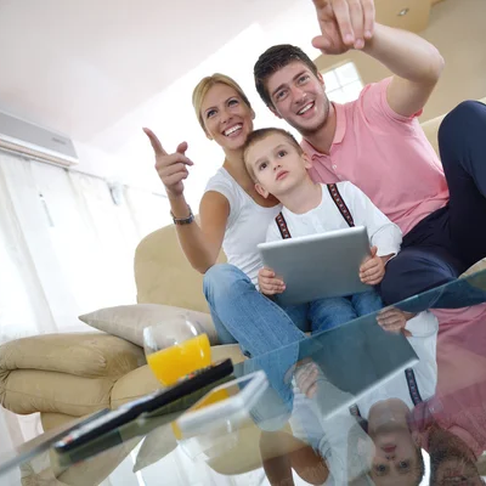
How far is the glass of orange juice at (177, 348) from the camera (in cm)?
88.6
